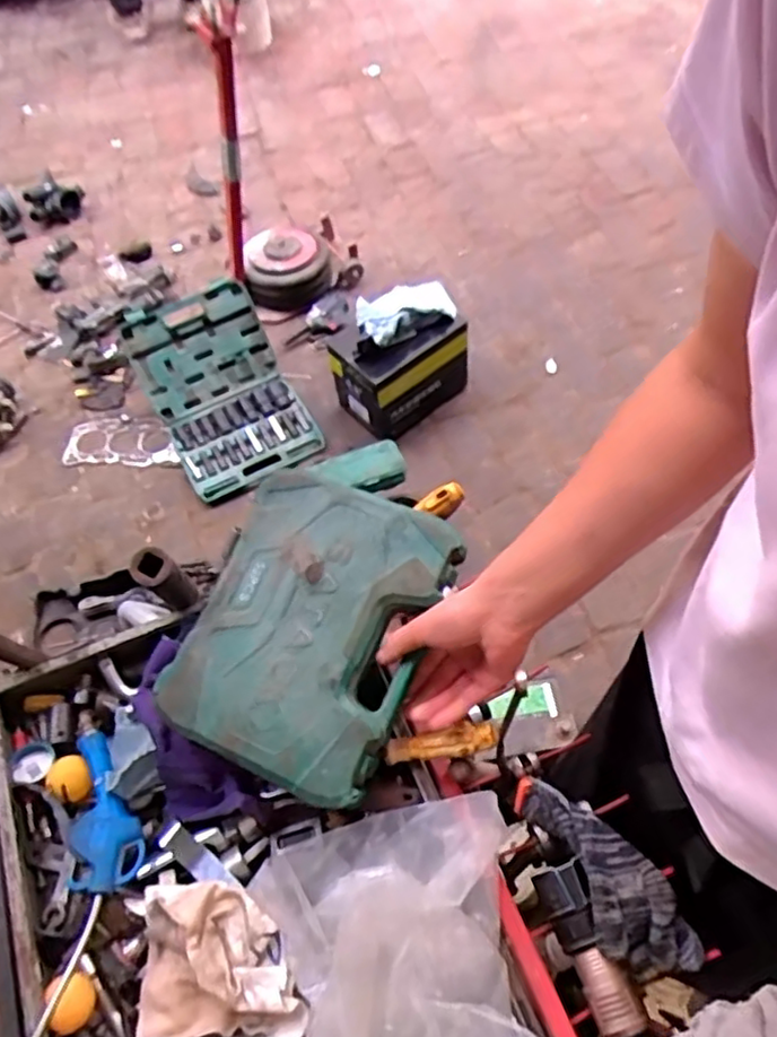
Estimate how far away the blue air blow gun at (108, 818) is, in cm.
60.6
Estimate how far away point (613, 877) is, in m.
0.533
